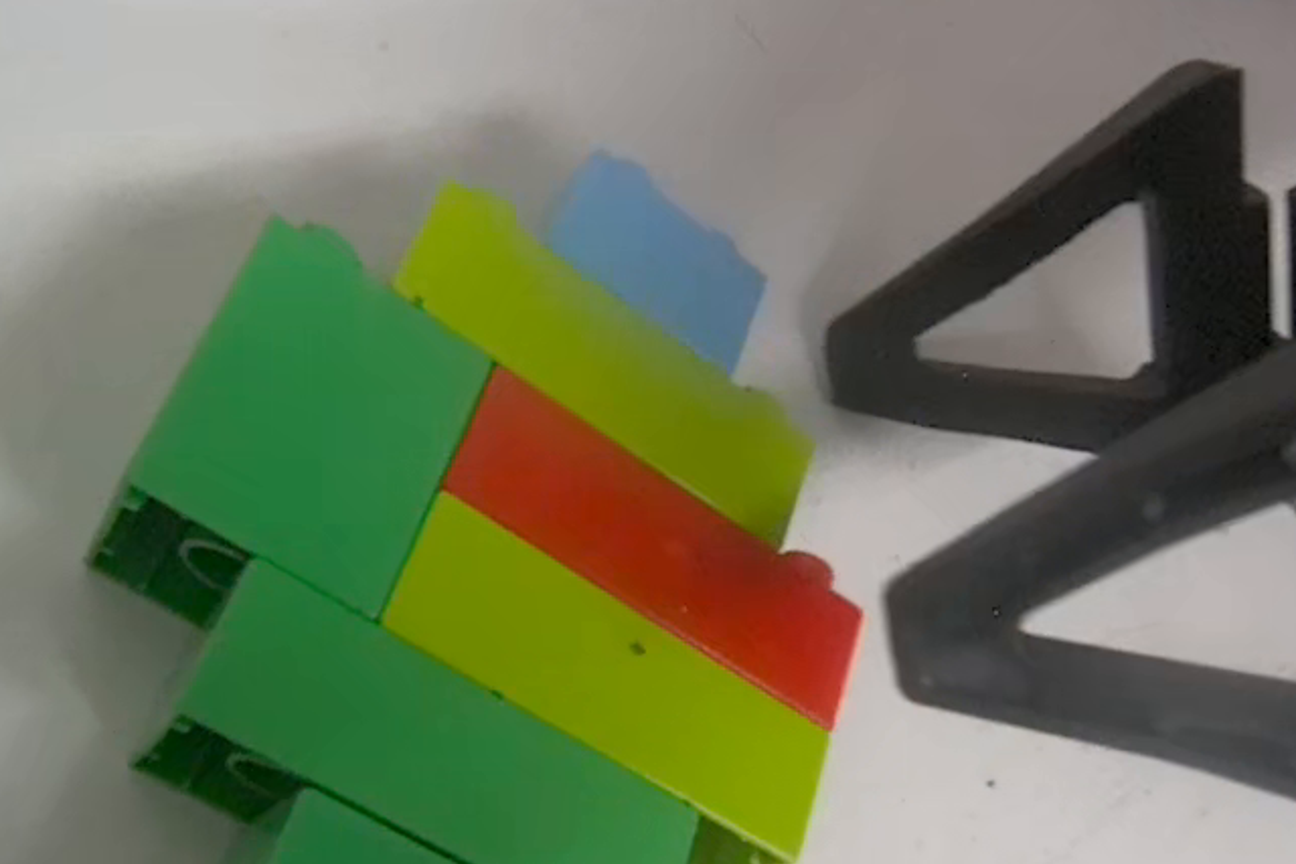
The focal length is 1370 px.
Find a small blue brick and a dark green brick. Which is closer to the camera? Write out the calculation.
Small blue brick: pixel (622, 237), depth: about 20.1 cm
Dark green brick: pixel (312, 421), depth: about 16.2 cm
Comparison: 16.2 < 20.1
Closer to the camera: dark green brick
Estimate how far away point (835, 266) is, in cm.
25.8
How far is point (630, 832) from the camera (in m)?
0.169
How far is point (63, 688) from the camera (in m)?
0.171
